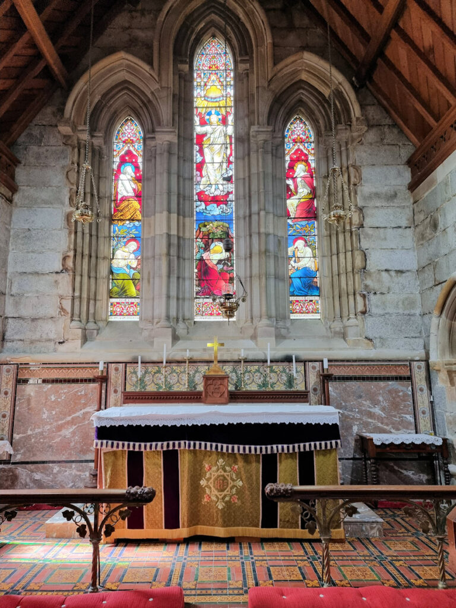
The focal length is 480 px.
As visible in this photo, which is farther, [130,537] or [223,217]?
[223,217]

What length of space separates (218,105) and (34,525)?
6.32 meters

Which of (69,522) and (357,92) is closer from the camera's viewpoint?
(69,522)

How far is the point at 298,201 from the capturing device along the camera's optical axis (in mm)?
7367

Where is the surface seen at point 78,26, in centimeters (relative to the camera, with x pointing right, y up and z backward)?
(-217, 403, -695)

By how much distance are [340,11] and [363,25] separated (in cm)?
45

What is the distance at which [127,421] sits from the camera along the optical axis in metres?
4.42

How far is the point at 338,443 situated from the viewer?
4430 mm

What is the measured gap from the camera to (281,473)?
4441 mm

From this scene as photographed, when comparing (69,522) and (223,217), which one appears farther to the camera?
(223,217)

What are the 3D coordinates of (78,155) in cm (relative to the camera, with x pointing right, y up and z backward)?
(-219, 217, -702)

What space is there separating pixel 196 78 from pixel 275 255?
10.5 ft

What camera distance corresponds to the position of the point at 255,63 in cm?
732

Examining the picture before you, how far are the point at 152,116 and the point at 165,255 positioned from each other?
2.23 meters

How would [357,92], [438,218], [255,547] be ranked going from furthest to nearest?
[357,92], [438,218], [255,547]

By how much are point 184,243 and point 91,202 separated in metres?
1.50

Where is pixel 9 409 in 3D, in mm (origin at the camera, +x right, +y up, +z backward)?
(-2805, -1359, -6145)

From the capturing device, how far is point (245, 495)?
4414mm

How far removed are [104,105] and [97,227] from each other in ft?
6.28

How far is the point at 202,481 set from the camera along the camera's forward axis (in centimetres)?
446

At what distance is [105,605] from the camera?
1981 millimetres

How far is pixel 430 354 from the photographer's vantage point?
6293 mm

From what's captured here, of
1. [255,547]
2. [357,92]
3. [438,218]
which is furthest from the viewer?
[357,92]
